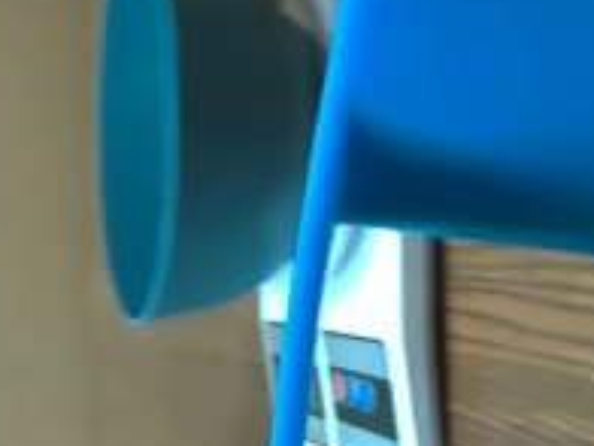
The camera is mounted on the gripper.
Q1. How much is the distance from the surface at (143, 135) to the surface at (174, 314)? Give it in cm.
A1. approximately 13.2 cm

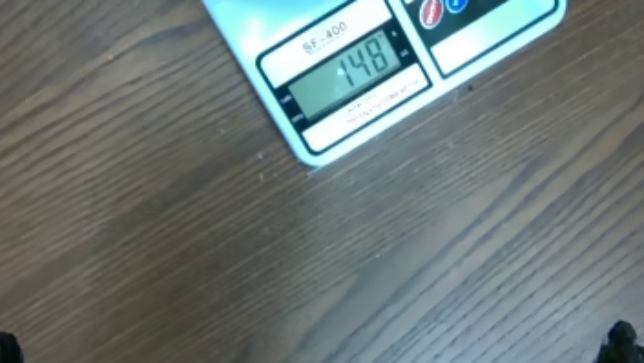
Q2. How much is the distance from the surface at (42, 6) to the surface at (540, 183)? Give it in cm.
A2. approximately 26.9 cm

